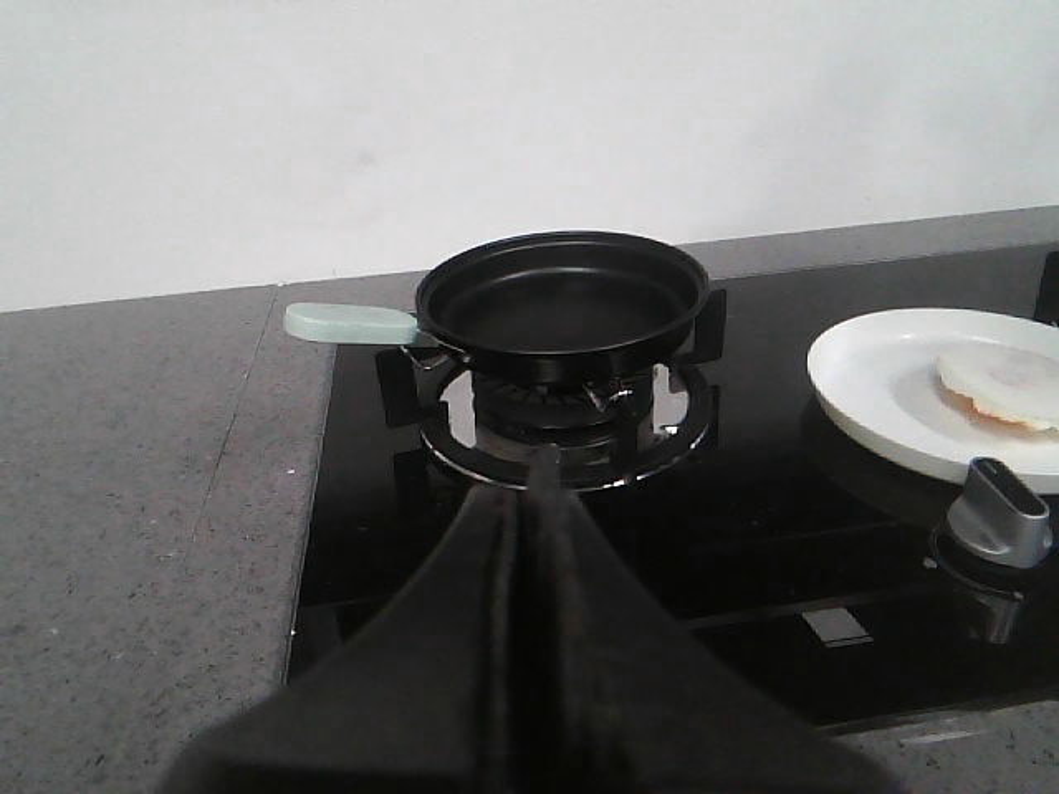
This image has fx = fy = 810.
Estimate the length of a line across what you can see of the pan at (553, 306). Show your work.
Actual span ≈ 20.9 cm
Opposite edges: (288, 308), (702, 308)
Span in pixels = 702 - 288 = 414 px
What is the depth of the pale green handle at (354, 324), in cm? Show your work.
Actual span ≈ 6.2 cm
Opposite edges: (285, 321), (417, 327)
Span in pixels = sqrt((417 - 285)^2 + (327 - 321)^2) = 132 px
Depth = focal length * actual span / span in pixels = 810 * 6.2 / 132 = 38.0 cm
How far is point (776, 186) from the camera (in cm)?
75.3
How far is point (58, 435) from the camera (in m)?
0.52
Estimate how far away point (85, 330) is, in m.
0.66
